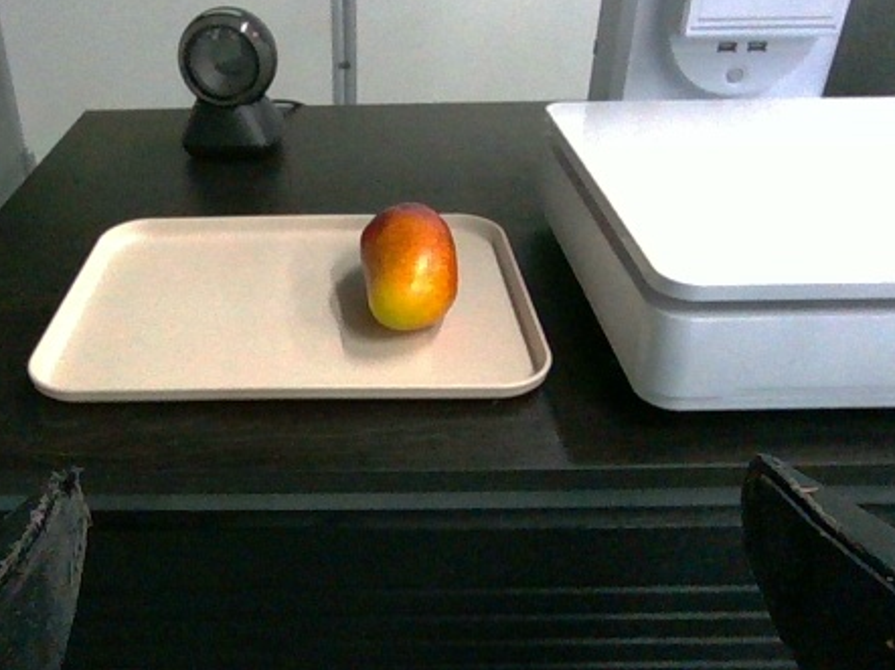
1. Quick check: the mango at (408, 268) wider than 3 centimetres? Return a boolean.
True
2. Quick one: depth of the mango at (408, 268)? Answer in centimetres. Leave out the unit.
48.3
